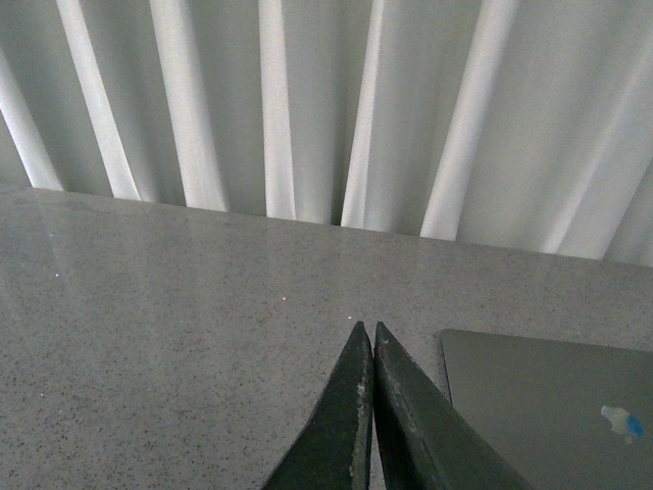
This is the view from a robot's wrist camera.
the spot at pixel [534, 429] or the spot at pixel [155, 42] nearer camera	the spot at pixel [534, 429]
the spot at pixel [649, 396] z-depth	40.0 cm
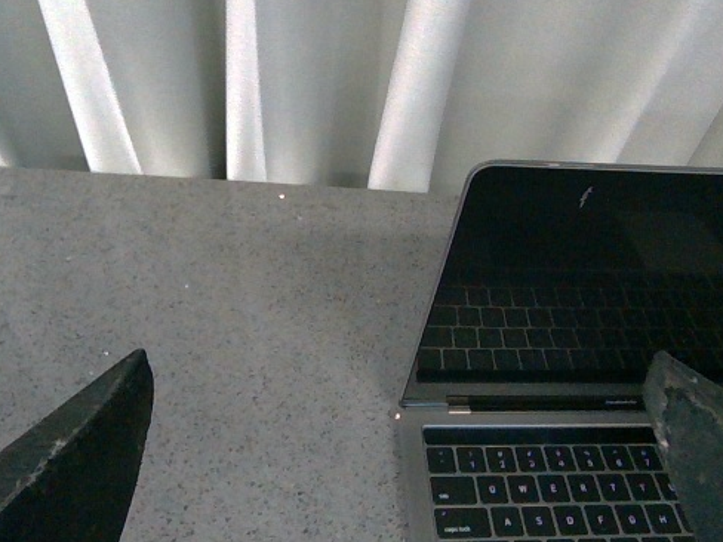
the spot at pixel [345, 248] or the spot at pixel [85, 370] nearer camera	the spot at pixel [85, 370]
the spot at pixel [88, 336] z-depth	40.0 cm
